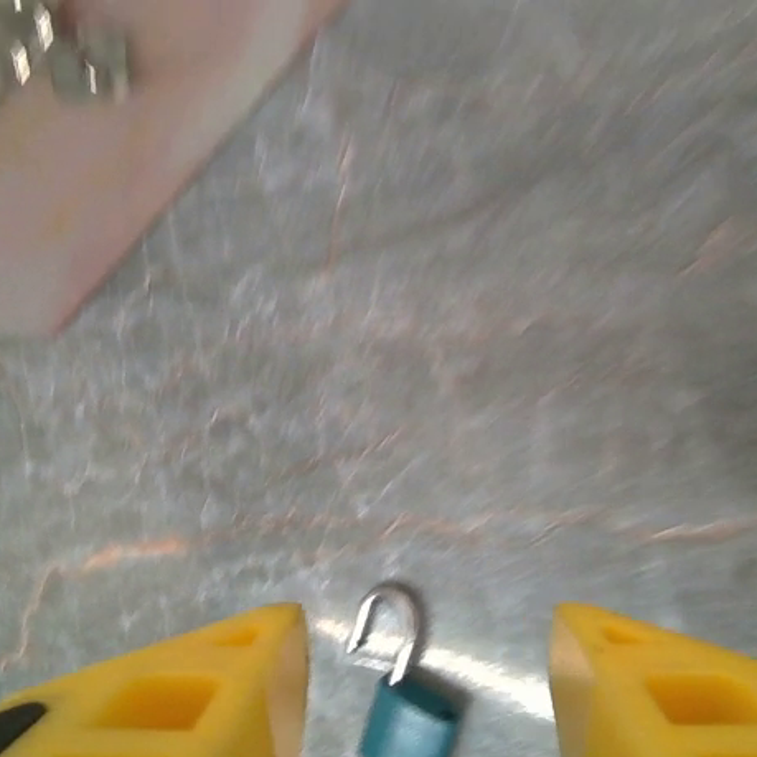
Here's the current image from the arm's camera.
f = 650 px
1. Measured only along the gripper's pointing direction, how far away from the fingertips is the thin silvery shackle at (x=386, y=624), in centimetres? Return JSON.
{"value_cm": 7.1}
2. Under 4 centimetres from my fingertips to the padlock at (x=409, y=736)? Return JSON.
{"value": false}
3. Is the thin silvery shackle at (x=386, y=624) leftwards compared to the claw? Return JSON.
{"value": true}
